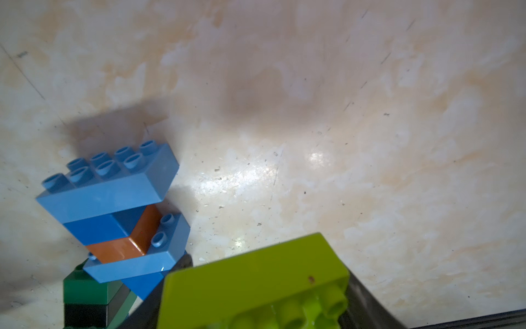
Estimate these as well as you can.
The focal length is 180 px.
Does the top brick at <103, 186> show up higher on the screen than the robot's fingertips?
Yes.

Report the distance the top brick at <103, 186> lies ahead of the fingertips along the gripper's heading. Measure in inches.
0.7 in.

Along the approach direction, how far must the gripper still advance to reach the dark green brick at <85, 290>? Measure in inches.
0.8 in.

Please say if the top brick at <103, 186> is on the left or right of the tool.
Left.

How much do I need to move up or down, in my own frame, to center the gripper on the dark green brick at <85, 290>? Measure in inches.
Down 2.5 in.

